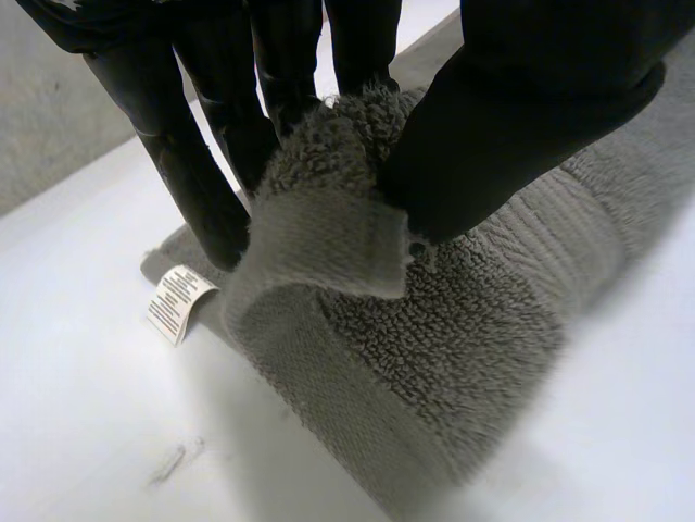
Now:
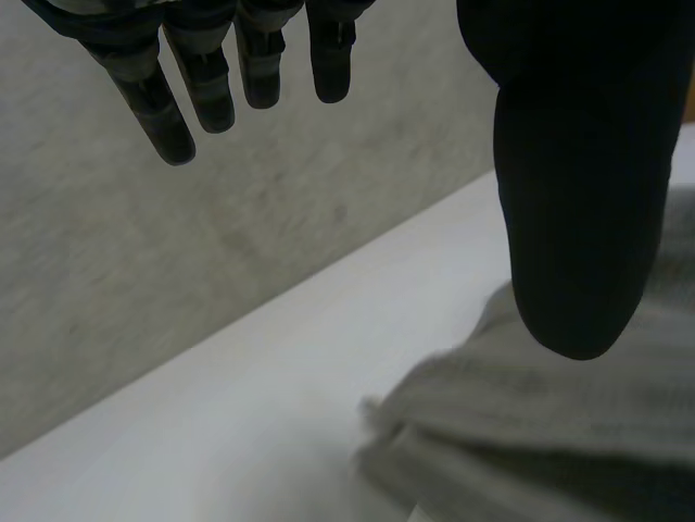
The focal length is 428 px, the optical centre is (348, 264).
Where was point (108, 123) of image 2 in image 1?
out of view
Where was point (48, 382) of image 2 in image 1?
[45, 138]
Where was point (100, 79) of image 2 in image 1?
out of view
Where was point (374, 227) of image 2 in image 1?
out of view
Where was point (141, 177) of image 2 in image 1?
out of view
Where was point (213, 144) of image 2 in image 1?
out of view
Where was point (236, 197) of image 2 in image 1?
out of view
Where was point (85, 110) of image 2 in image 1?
out of view
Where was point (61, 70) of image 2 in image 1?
out of view
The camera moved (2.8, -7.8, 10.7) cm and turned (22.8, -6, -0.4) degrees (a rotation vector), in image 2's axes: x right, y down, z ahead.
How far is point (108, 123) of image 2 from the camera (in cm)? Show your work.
Same point in image 1: out of view, so can't triangulate
Depth ~ 54.8 cm
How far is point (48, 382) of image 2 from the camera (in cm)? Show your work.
Same point in image 1: (45, 138)
Lens distortion: small
Without the rotation = (45, 138) rotated by (-22.8, 6, 0.4) degrees = (117, 313)
Shift in x = 117 - 48 = 69 px
Pixels from centre = 117 - 348 = -231 px
Depth = (focal length * move right - pixels from centre * move ahead) / shift = (428 * 2.8 - (-231) * 10.7) / 69 = (1198.4 - (-2471.7)) / 69 = 3670.1 / 69 = 53.2 cm
